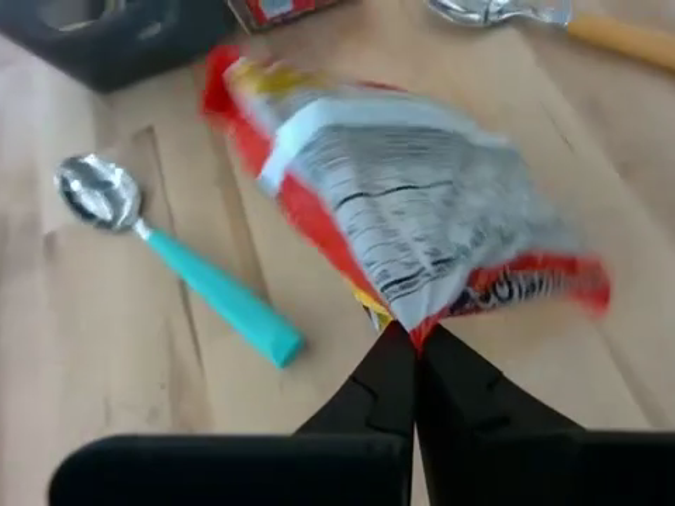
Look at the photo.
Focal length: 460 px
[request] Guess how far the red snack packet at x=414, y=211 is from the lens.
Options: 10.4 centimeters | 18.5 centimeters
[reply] 10.4 centimeters
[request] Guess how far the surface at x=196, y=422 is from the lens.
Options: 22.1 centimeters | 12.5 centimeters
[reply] 22.1 centimeters
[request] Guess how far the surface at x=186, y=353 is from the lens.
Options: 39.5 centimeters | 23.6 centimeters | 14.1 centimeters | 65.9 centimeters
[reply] 23.6 centimeters
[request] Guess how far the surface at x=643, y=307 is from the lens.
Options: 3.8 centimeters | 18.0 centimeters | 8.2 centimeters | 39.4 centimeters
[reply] 18.0 centimeters
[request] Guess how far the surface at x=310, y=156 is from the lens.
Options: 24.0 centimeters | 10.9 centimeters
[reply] 10.9 centimeters
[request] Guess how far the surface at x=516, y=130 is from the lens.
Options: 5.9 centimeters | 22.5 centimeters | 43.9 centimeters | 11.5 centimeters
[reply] 22.5 centimeters
